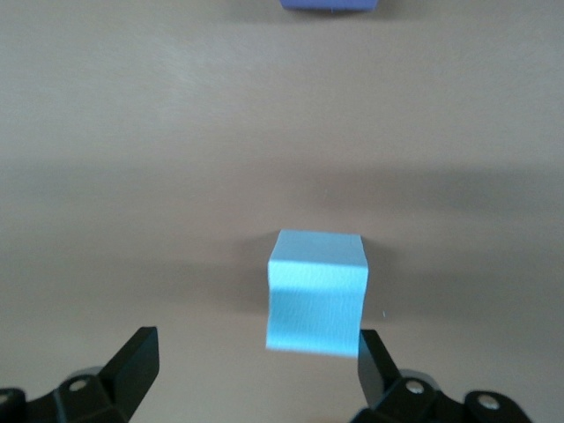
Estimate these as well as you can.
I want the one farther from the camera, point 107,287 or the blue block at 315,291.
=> Between point 107,287 and the blue block at 315,291, the more distant from the lens is point 107,287.
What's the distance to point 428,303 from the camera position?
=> The depth of point 428,303 is 26.4 centimeters.
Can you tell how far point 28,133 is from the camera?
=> The image puts point 28,133 at a depth of 26.5 centimeters.
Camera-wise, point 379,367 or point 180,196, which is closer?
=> Between point 379,367 and point 180,196, the one more in the foreground is point 379,367.
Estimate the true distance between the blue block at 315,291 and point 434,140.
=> The blue block at 315,291 and point 434,140 are 13.2 centimeters apart.
